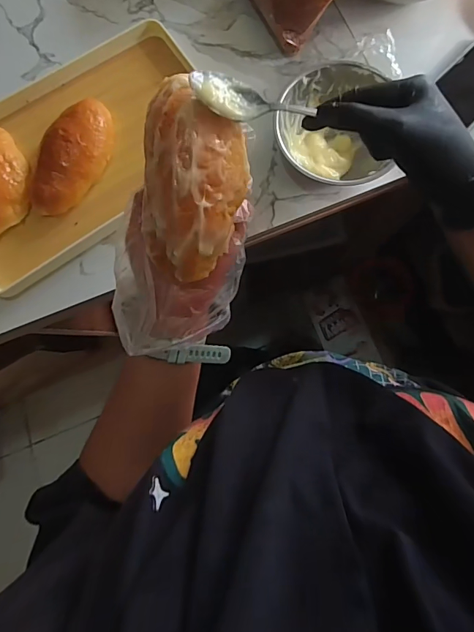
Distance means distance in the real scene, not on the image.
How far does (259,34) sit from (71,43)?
270 millimetres

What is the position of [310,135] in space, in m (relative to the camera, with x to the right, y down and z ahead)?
(0.094, -0.234, 0.484)

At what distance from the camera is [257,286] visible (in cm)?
124.2

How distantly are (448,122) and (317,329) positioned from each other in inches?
41.17

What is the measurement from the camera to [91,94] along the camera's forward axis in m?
0.521

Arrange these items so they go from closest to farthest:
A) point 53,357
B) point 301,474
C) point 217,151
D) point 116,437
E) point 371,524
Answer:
point 371,524, point 301,474, point 217,151, point 116,437, point 53,357

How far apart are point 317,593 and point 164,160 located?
0.244 meters

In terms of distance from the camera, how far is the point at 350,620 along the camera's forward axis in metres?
0.193

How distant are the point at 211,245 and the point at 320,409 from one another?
12.7cm

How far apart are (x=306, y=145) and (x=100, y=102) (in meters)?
0.272

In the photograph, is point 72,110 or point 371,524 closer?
point 371,524

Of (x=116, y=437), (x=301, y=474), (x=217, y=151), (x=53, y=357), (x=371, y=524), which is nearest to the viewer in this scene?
(x=371, y=524)

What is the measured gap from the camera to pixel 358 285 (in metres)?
1.214

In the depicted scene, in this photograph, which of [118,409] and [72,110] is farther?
[72,110]

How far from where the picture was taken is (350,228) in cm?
116.2

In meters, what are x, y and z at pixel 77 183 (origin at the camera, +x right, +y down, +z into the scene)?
(-0.193, -0.166, 0.492)

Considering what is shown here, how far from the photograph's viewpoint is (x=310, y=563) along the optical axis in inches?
8.23

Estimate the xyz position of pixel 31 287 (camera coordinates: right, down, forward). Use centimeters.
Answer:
(-24.2, -4.4, 52.0)

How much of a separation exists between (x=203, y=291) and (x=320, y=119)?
0.521 feet

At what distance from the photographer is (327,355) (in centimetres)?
42.6

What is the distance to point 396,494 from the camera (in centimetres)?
23.2

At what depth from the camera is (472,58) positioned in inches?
18.01
